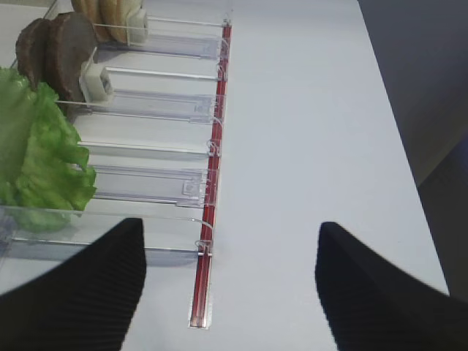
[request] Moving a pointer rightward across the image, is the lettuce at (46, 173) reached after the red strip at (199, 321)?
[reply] no
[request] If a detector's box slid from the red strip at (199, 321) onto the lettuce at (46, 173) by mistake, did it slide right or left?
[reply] left
